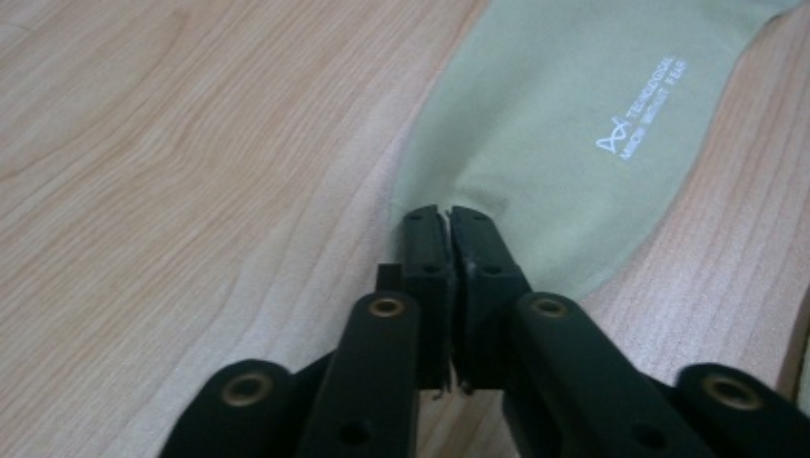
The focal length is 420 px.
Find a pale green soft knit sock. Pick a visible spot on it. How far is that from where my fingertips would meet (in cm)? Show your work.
Where the fingertips would meet: at (440, 256), depth ≈ 11.4 cm
Pale green soft knit sock: at (566, 115), depth ≈ 11.0 cm
Ahead = object depth - fingertip depth = 11.0 - 11.4 = -0.4 cm
Right of the fingertips ≈ 3.3 cm
Down from the fingertips ≈ -3.8 cm
Straight-line distance = √(ahead² + right² + down²) = √((-0.4)² + 3.3² + (-3.8)²) = 5.0 cm
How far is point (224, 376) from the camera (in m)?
0.06
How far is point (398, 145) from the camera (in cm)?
13.1
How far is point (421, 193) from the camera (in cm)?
10.5
